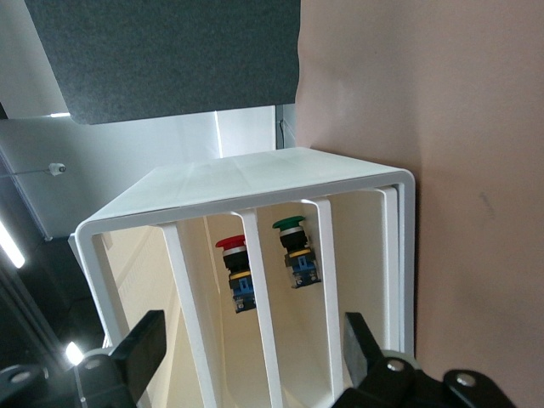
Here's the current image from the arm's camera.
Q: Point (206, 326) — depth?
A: About 34.1 centimetres from the camera.
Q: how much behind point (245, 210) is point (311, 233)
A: Close to 7.7 centimetres.
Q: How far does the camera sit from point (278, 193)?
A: Roughly 27.7 centimetres from the viewpoint.
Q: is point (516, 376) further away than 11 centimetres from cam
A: Yep
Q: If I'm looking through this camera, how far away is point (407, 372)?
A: About 10.3 centimetres.
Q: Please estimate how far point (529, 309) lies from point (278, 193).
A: Estimated: 18.9 centimetres.
